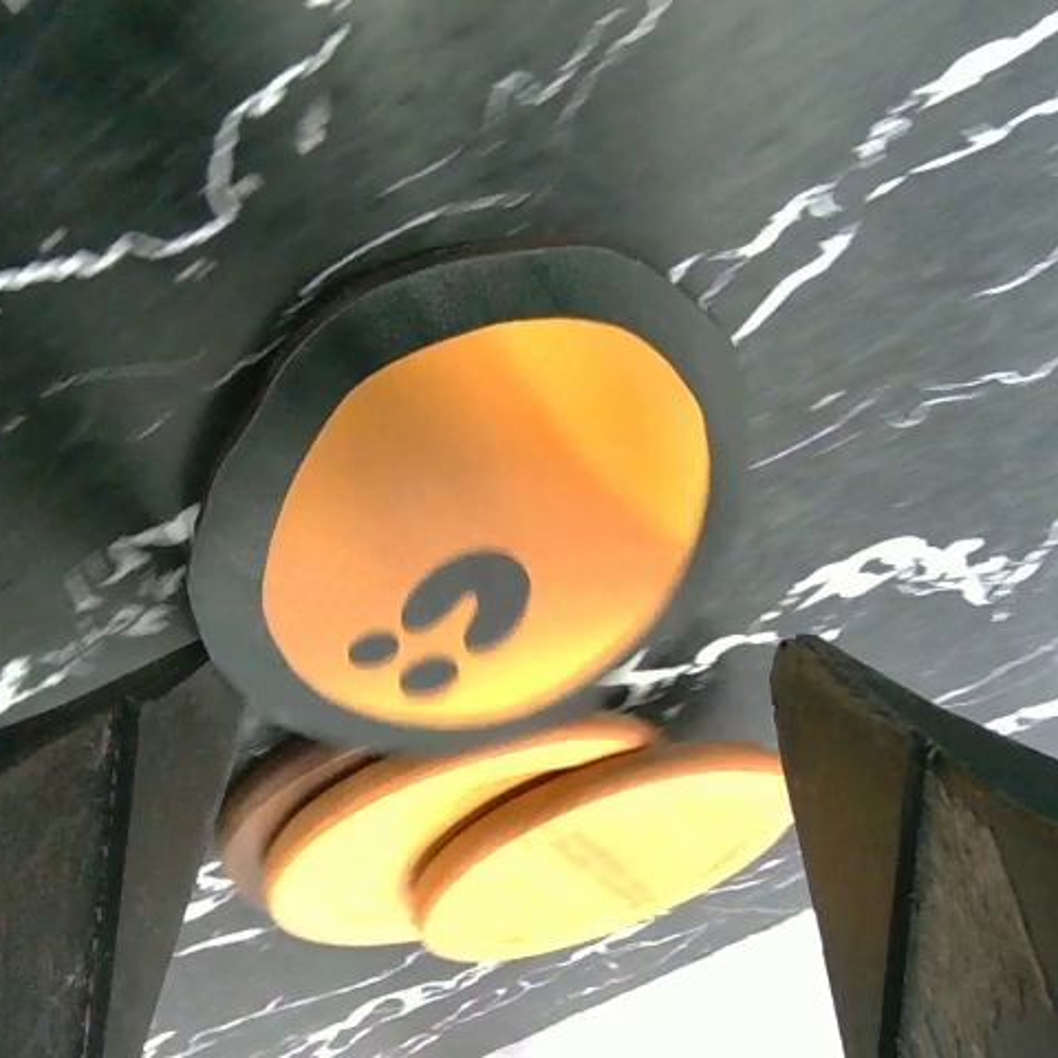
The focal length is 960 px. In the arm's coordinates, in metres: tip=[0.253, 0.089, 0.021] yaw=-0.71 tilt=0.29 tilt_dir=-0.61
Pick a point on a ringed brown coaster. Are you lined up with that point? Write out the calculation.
Ringed brown coaster: pixel (305, 765)
Going straight down, the gripper lands at: (497, 641)
Gap right in the picture ≈ -0.036 m
Gap up in the picture ≈ -0.032 m
Picture right, in the arm's axes = (cos(yaw), sin(yaw)) = (cos(-0.71), sin(-0.71)) = (0.758, -0.652)
Picture up, in the arm's axes = (-sin(yaw), cos(yaw)) = (0.652, 0.758)
Move = gap right × picture right + gap up × picture up = -0.036 × (0.758, -0.652) + (-0.032) × (0.652, 0.758) = (-0.048, -0.001) m
Target = tip + move = (0.253, 0.089) + (-0.048, -0.001) = (0.205, 0.088) m
Distance to move = √((-0.048)² + (-0.001)²) = 0.048 m
Lined up (within 0.02 m)? 0.048 ≥ 0.02, so no
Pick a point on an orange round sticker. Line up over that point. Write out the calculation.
Orange round sticker: pixel (499, 490)
Going straight down, the gripper lands at: (497, 641)
Gap right in the picture ≈ 0.002 m
Gap up in the picture ≈ 0.031 m
Picture right, in the arm's axes = (cos(yaw), sin(yaw)) = (cos(-0.71), sin(-0.71)) = (0.758, -0.652)
Picture up, in the arm's axes = (-sin(yaw), cos(yaw)) = (0.652, 0.758)
Move = gap right × picture right + gap up × picture up = 0.002 × (0.758, -0.652) + 0.031 × (0.652, 0.758) = (0.022, 0.022) m
Target = tip + move = (0.253, 0.089) + (0.022, 0.022) = (0.275, 0.111) m
Distance to move = √(0.022² + 0.022²) = 0.031 m
Lined up before the move (within 0.02 m)? 0.031 ≥ 0.02, so no
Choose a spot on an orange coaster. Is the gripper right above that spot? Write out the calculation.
Orange coaster: pixel (609, 843)
Going straight down, the gripper lands at: (497, 641)
Gap right in the picture ≈ 0.020 m
Gap up in the picture ≈ -0.069 m
Picture right, in the arm's axes = (cos(yaw), sin(yaw)) = (cos(-0.71), sin(-0.71)) = (0.758, -0.652)
Picture up, in the arm's axes = (-sin(yaw), cos(yaw)) = (0.652, 0.758)
Move = gap right × picture right + gap up × picture up = 0.020 × (0.758, -0.652) + (-0.069) × (0.652, 0.758) = (-0.030, -0.065) m
Target = tip + move = (0.253, 0.089) + (-0.030, -0.065) = (0.223, 0.024) m
Distance to move = √((-0.030)² + (-0.065)²) = 0.072 m
Lined up (within 0.02 m)? 0.072 ≥ 0.02, so no
